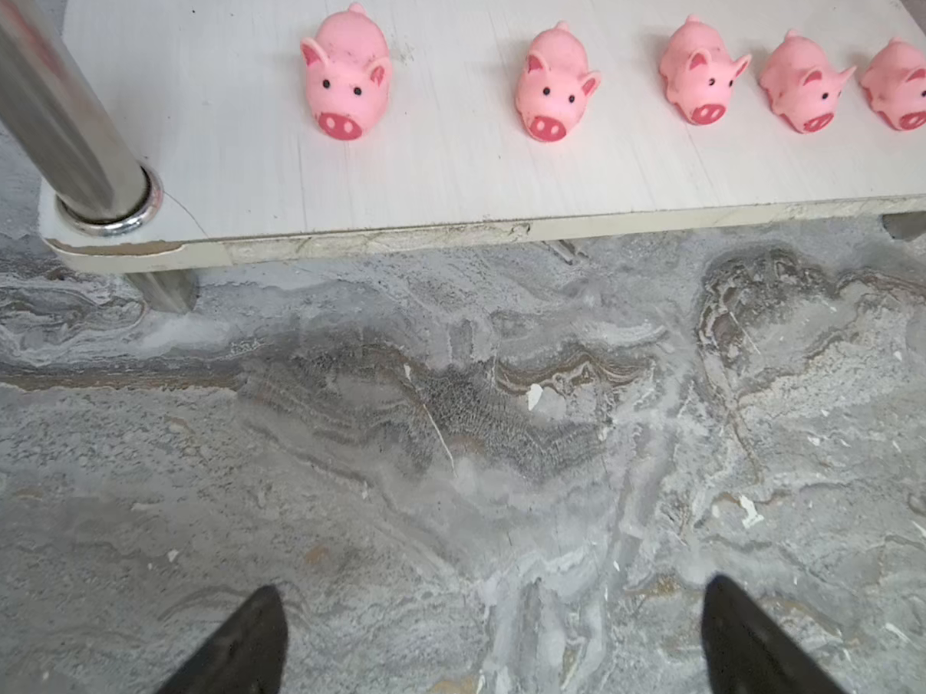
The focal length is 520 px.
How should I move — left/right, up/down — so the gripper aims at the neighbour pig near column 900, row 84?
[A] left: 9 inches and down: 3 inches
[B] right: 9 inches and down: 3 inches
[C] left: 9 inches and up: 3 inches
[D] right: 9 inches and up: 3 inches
[D]
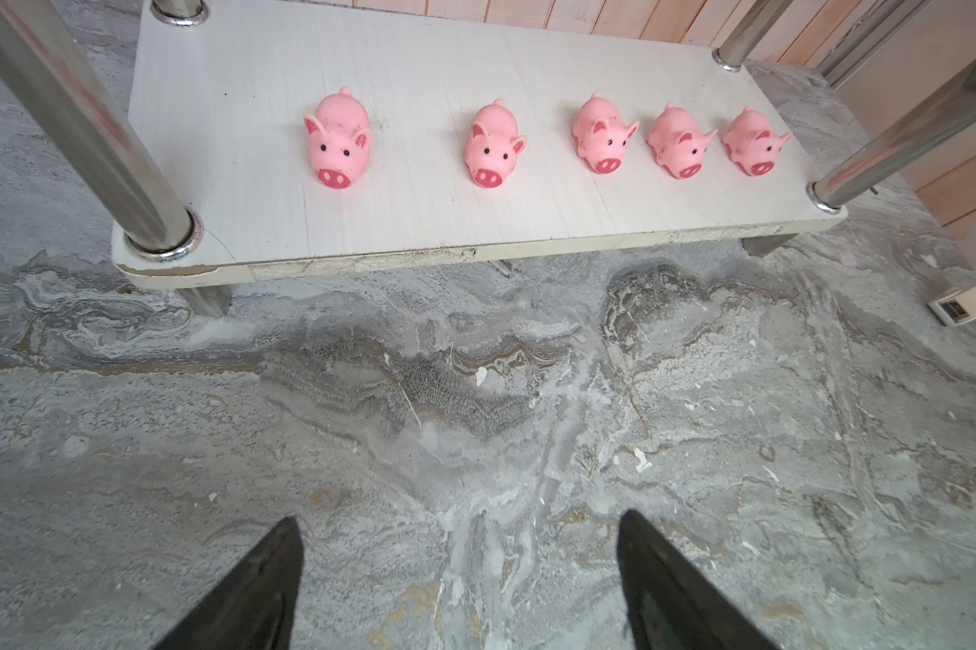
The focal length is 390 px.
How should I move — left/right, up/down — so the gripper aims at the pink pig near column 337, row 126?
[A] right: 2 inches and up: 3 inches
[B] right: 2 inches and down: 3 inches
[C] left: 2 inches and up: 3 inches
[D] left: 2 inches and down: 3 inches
[C]
